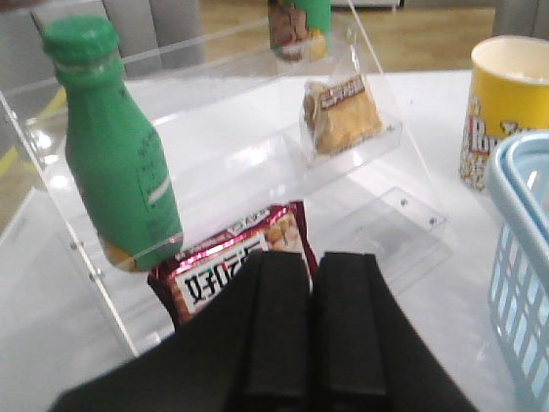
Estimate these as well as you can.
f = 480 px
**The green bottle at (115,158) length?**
approximately 8 inches

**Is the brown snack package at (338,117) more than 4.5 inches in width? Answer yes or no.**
no

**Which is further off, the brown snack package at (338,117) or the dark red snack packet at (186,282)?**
the brown snack package

